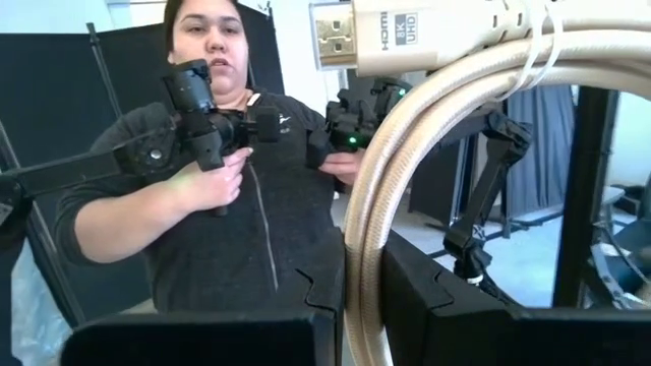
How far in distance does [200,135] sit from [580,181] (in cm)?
53.1

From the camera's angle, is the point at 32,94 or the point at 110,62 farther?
the point at 110,62

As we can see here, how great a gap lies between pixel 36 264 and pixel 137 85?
4.320 feet

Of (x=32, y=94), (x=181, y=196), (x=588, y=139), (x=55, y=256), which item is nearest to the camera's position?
(x=588, y=139)

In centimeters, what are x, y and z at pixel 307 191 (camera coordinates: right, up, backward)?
(-5.3, -1.8, -71.6)

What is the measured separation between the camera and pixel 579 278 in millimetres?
491

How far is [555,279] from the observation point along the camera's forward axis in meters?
0.531

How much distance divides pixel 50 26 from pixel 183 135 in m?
2.654

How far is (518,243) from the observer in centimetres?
276.2

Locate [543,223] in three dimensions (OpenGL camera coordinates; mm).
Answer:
(1967, -370, -3036)

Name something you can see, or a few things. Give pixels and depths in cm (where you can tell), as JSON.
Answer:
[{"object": "person", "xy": [235, 183]}, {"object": "cream coil", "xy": [366, 275], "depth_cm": 8.7}]

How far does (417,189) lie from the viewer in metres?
3.458

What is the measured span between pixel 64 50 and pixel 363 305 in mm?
2427

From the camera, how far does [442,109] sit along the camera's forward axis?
87 mm

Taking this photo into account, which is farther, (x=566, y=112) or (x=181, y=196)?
(x=566, y=112)

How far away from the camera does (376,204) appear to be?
0.289 feet

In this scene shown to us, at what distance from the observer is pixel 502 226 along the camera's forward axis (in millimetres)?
3051

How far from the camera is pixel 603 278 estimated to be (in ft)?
1.521
